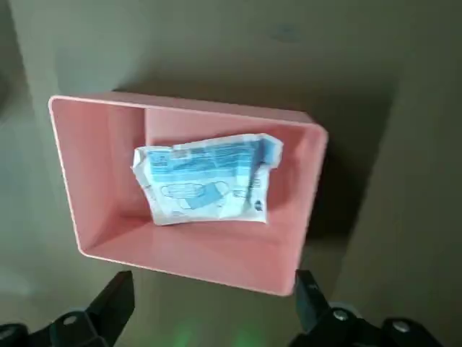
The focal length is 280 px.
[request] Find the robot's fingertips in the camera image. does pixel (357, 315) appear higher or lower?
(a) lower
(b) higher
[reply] a
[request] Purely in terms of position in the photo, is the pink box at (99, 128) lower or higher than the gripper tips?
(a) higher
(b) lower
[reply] a
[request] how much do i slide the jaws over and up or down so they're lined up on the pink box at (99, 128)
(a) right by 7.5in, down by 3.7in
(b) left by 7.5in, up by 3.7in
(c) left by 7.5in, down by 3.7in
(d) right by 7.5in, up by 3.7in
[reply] b
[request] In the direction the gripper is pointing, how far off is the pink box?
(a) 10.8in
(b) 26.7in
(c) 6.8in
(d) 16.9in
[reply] a
